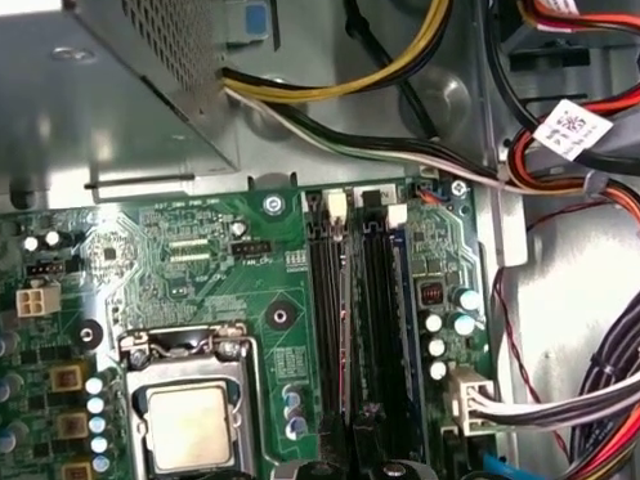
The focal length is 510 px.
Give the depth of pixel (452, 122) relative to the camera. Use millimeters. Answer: 212 mm
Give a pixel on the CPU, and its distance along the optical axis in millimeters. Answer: (187, 425), 192 mm
